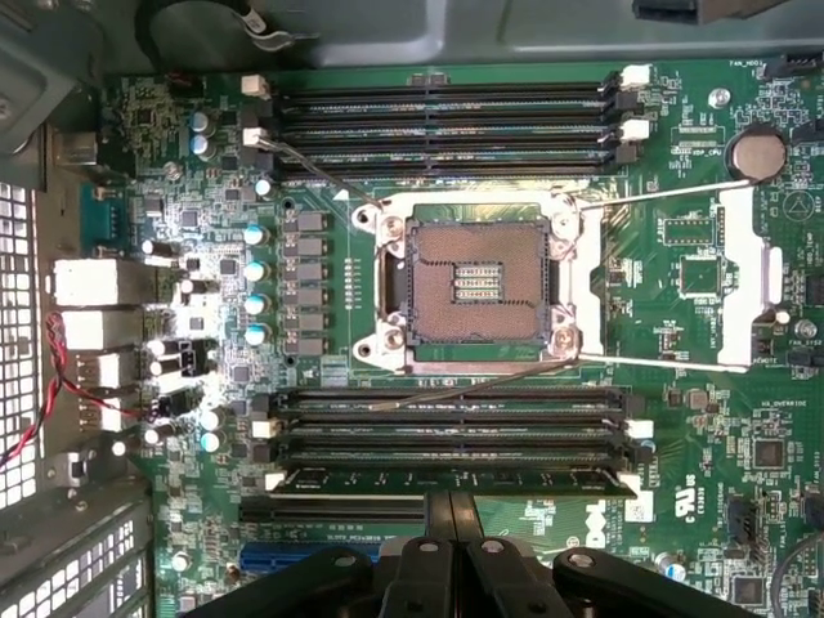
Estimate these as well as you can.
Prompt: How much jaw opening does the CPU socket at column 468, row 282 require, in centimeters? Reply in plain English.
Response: About 8.6 cm, judging by the image.

